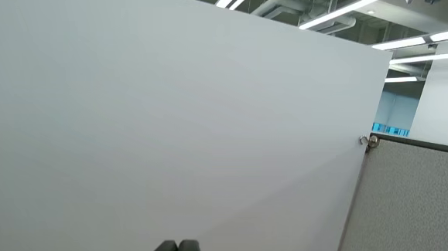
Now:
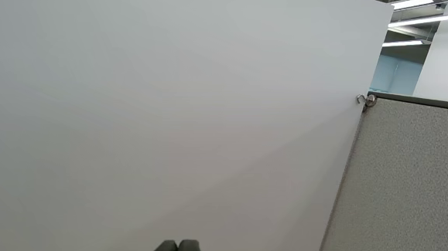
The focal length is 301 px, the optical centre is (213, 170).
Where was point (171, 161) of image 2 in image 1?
[173, 201]
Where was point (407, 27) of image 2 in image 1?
[402, 65]
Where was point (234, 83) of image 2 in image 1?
[238, 125]
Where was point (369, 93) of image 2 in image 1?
[371, 134]
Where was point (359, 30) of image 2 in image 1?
[359, 74]
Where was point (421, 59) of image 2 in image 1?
[416, 94]
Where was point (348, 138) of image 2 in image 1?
[352, 179]
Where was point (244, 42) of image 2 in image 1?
[248, 85]
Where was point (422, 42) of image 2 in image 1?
[416, 78]
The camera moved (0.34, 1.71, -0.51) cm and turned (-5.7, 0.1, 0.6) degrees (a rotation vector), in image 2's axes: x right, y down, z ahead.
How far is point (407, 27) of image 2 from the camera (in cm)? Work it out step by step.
In image 1: (402, 65)
Lens distortion: small
Without the rotation = (402, 65) rotated by (5.7, -0.1, -0.6) degrees = (408, 28)
Disparity in x = 408 − 407 = 1 px, too small to triangulate
Depth ≈ 427.7 cm
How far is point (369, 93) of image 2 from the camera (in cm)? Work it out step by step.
In image 1: (371, 134)
Lens distortion: small
Without the rotation = (371, 134) rotated by (5.7, -0.1, -0.6) degrees = (373, 102)
Disparity in y = 102 − 93 = 9 px, too small to triangulate
Depth ≈ 51.9 cm
